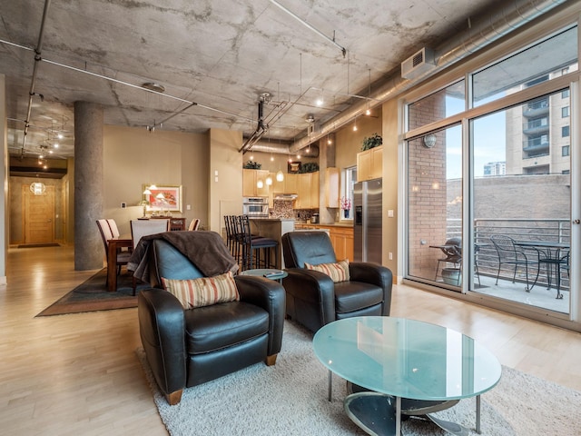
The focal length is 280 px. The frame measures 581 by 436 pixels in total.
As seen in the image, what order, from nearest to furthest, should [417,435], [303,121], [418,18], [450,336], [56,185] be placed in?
1. [417,435]
2. [450,336]
3. [418,18]
4. [303,121]
5. [56,185]

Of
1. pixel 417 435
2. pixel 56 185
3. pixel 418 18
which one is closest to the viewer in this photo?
pixel 417 435

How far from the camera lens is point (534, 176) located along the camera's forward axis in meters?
3.42

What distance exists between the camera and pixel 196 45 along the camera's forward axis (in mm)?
3900

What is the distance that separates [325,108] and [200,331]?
5.62 m

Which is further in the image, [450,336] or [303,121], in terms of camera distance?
[303,121]

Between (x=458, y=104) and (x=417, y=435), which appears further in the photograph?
(x=458, y=104)

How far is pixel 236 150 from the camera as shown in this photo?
7.82m

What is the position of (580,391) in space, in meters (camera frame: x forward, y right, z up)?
(1.87, 1.91, -1.15)

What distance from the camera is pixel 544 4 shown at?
8.47ft

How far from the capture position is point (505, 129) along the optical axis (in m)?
3.64

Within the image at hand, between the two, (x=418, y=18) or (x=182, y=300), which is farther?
(x=418, y=18)

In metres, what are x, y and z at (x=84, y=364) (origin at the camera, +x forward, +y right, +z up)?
(2.20, -1.60, -1.14)

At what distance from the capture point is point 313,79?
4.93 m

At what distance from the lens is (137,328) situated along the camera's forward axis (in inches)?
115

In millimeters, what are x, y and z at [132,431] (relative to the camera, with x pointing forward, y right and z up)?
(1530, -851, -1151)

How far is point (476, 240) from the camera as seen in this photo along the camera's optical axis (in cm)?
397

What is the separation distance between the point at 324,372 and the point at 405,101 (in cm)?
452

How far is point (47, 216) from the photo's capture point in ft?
38.0

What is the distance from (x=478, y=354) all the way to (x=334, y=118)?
5267mm

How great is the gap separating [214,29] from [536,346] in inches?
190

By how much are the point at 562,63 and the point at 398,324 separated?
11.2 feet

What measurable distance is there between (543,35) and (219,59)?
402 centimetres
